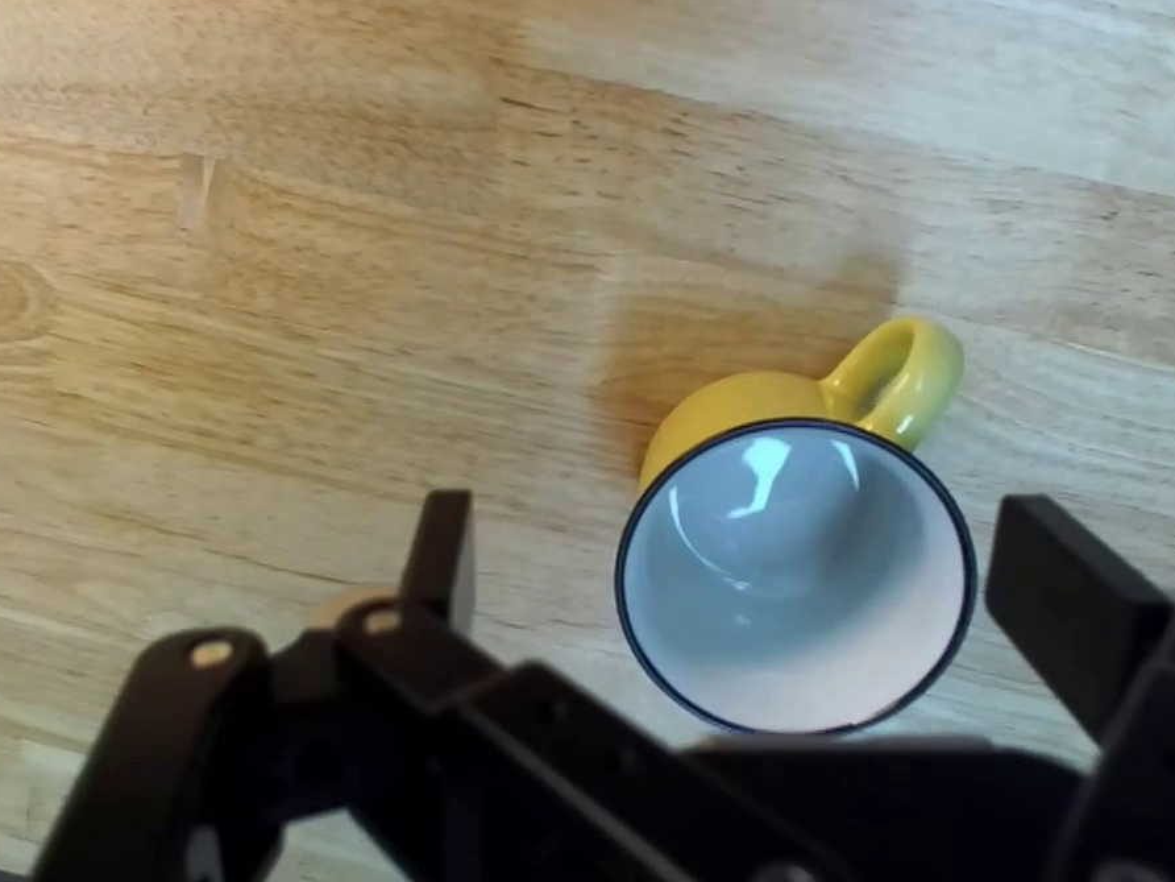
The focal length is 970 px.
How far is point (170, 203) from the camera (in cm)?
34.3
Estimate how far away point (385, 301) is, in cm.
34.4
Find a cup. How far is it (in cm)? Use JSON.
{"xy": [794, 557], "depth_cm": 33.7}
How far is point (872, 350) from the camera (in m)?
0.30
